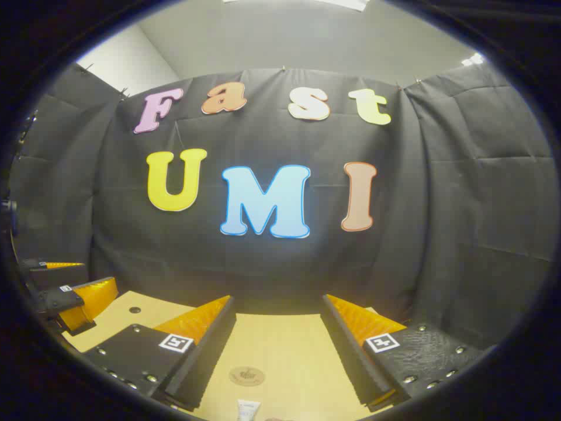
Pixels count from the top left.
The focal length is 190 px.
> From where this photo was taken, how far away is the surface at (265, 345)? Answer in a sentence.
Along the camera's viewing axis, the surface at (265, 345) is 43.0 cm out.
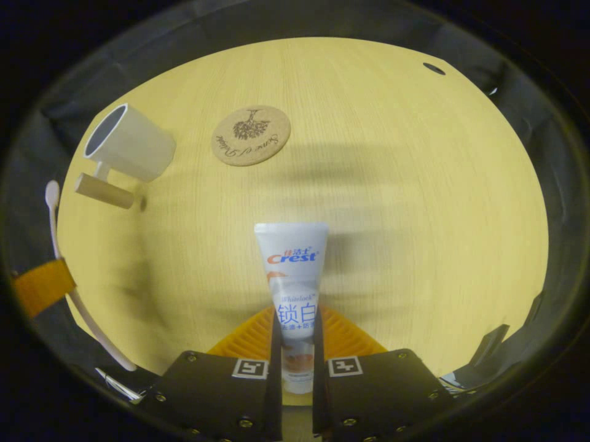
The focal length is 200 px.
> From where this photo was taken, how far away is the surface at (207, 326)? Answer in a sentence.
Along the camera's viewing axis, the surface at (207, 326) is 16.0 cm out.
